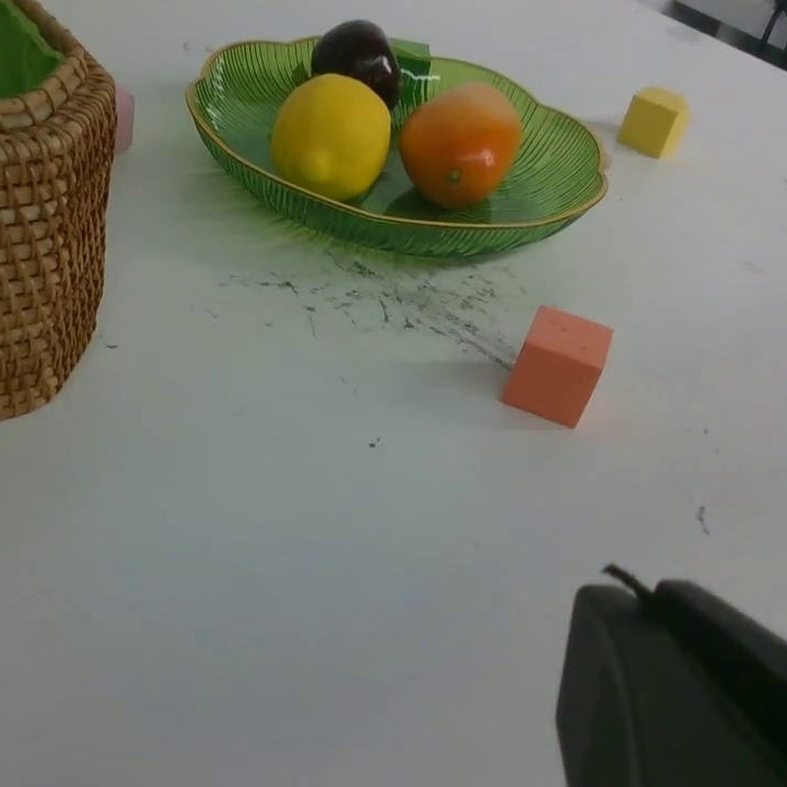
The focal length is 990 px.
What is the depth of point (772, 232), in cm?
62.3
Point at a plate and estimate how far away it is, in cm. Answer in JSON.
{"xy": [550, 189], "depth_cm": 56.9}
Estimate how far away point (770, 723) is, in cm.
8.8
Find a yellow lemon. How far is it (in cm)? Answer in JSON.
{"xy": [331, 129], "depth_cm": 51.9}
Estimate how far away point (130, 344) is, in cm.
43.2
